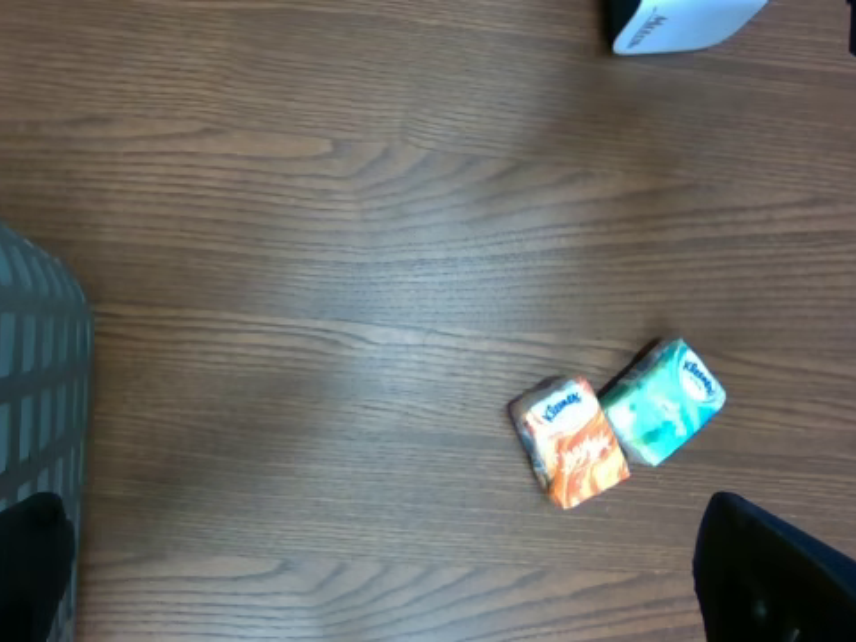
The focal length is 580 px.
the orange packet width (real) (cm) = 5
longest side of the orange packet (cm) = 8
